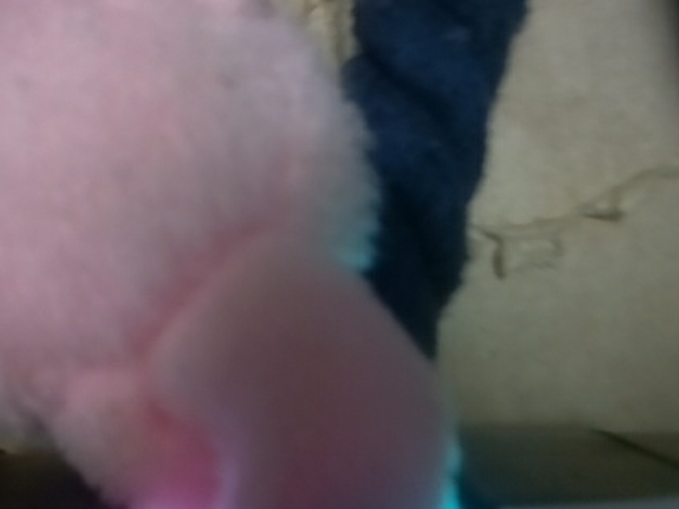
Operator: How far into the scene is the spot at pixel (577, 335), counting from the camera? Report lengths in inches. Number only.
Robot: 3.4
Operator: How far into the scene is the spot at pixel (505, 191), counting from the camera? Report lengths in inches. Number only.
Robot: 3.4
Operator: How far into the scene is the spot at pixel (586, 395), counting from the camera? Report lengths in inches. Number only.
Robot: 3.4
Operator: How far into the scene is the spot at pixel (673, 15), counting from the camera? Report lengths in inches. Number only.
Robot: 3.5
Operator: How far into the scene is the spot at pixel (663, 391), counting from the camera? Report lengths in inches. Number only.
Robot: 3.4
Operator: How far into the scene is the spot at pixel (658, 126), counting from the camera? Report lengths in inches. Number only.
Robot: 3.5
